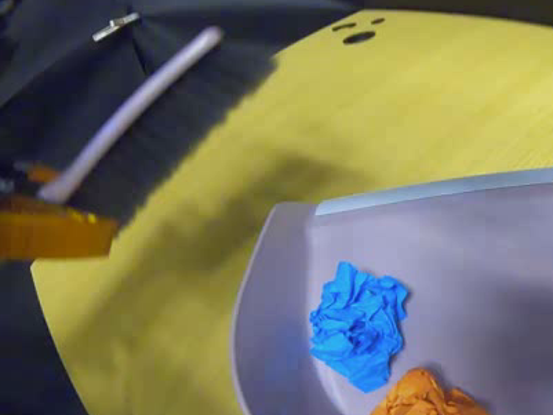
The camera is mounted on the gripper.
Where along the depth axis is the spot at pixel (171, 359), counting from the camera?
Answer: 34.2 cm
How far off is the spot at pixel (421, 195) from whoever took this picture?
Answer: 18.3 cm
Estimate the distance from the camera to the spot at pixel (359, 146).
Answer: 41.3 cm
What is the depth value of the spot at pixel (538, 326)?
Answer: 13.7 cm
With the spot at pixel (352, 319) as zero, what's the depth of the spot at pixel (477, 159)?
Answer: 15.3 cm
